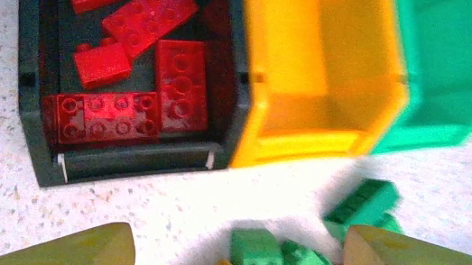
Would turning the camera right swing it away from or toward the green bin at (x=441, y=33)?

Toward

If the black bin at (x=31, y=79) were nudged toward the picture's centre line, which way would it travel, left or right?

Right

